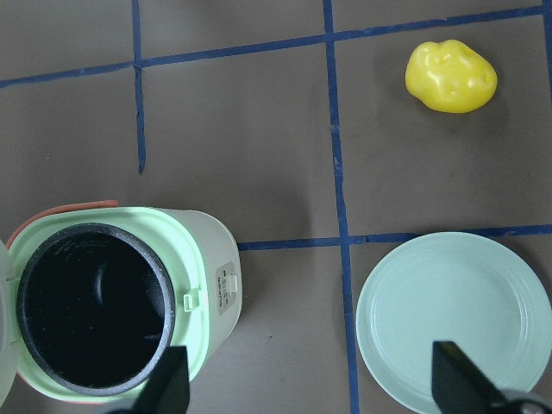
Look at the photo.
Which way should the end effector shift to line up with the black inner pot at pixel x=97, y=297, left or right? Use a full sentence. Compared with the jaws, the black inner pot is off to the left.
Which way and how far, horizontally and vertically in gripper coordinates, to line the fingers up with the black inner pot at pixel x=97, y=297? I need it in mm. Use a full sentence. It's 206 millimetres left and 62 millimetres down in the gripper's frame.
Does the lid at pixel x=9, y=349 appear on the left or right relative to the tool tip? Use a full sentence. Relative to the gripper, the lid at pixel x=9, y=349 is on the left.
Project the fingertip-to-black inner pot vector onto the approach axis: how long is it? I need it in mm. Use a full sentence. The gripper's remaining advance to be level with the black inner pot is 262 millimetres.
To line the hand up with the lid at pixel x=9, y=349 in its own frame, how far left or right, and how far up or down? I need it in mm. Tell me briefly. Go 235 millimetres left and 75 millimetres down.
